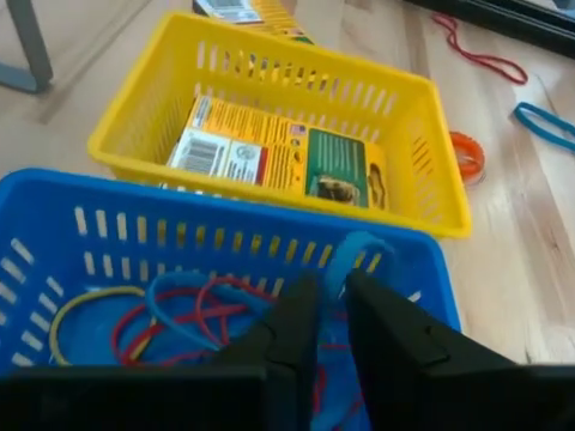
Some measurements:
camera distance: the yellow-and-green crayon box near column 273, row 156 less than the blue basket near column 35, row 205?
No.
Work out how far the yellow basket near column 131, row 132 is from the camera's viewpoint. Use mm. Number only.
165
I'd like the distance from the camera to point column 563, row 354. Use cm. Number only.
20.0
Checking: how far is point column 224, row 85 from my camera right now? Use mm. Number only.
228
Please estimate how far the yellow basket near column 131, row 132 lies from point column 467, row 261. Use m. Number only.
0.192
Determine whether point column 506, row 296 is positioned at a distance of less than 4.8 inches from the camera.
No.
